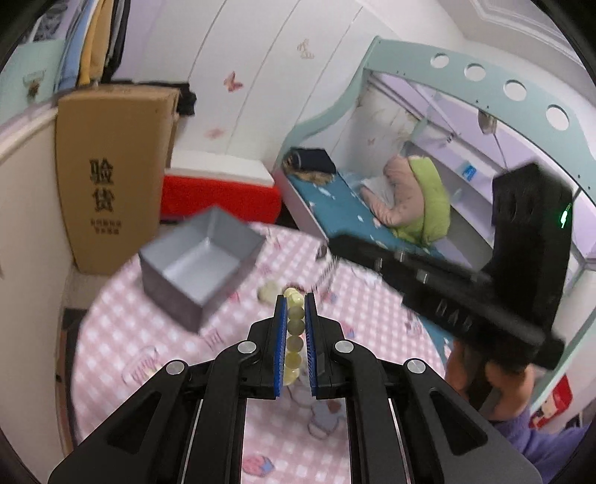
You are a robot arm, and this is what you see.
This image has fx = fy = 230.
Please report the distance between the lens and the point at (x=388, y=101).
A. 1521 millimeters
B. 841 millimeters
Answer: A.
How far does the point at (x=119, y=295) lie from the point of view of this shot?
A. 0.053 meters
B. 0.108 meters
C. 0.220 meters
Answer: C.
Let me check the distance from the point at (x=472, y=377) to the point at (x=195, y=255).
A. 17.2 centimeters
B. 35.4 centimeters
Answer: B.
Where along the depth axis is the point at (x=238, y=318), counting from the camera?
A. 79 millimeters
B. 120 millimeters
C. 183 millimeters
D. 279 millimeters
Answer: D.
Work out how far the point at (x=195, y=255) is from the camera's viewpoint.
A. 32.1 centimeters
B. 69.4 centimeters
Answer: A.
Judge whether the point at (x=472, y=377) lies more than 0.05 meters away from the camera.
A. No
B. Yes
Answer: B.
